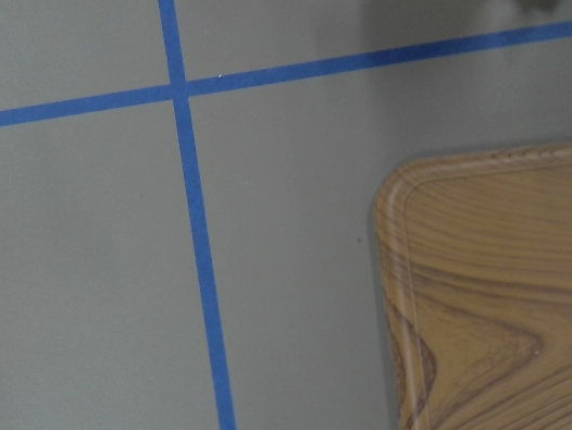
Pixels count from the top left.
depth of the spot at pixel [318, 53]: 32.0 centimetres
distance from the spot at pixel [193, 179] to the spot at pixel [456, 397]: 20.5 centimetres
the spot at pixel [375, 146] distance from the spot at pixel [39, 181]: 21.4 centimetres
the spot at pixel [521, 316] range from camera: 30.5 centimetres
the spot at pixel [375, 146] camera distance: 32.0 centimetres
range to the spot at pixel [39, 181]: 31.4 centimetres
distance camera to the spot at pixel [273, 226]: 31.7 centimetres
